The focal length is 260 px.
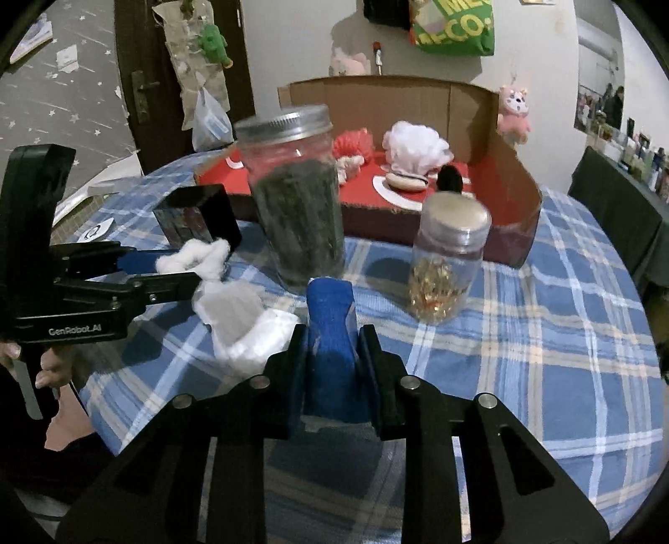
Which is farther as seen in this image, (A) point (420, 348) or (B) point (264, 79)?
(B) point (264, 79)

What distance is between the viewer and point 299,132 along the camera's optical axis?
11.5 centimetres

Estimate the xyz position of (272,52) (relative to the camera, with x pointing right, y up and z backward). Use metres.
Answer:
(-0.335, 1.197, -1.046)

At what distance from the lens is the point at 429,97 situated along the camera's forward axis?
1.048 ft

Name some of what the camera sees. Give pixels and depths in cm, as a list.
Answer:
- upright blue cloth roll [330, 330]: 11.3 cm
- scrunchie [196, 255]: 17.6 cm

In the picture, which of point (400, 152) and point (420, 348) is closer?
point (420, 348)

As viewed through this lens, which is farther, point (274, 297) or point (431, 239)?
point (274, 297)

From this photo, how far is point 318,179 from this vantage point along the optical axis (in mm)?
139

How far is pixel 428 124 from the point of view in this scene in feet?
1.152

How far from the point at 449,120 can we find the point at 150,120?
116.0cm

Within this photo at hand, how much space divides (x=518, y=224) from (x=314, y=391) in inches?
7.13

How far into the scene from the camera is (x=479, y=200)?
27.5cm

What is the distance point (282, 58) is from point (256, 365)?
1527 millimetres

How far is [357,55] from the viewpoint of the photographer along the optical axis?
89.1 cm

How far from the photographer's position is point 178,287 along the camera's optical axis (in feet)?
0.476

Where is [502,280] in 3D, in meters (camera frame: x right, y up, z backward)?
(0.141, -0.011, -0.181)

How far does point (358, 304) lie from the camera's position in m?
0.180

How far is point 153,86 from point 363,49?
0.970 m
